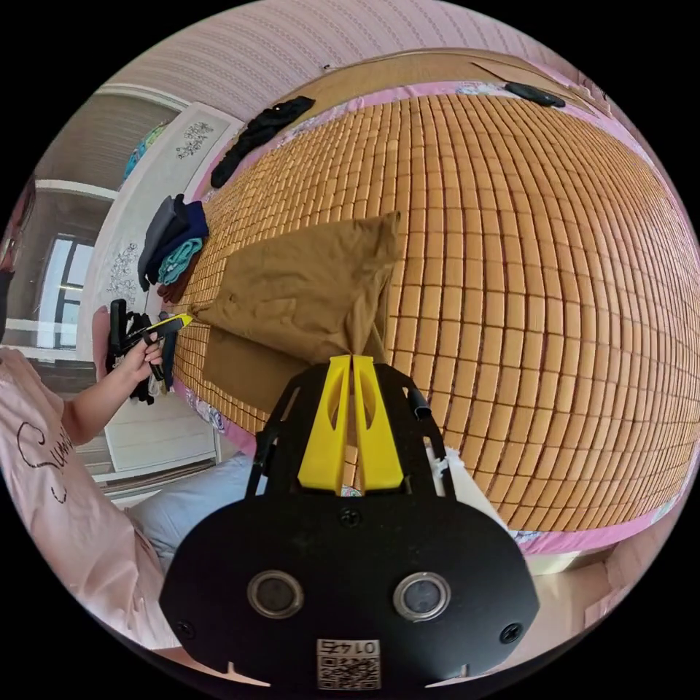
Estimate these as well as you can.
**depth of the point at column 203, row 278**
49.1 centimeters

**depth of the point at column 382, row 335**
22.2 centimeters

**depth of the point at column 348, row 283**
24.6 centimeters

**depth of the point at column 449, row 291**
19.5 centimeters

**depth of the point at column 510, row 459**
15.6 centimeters

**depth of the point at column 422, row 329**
20.8 centimeters

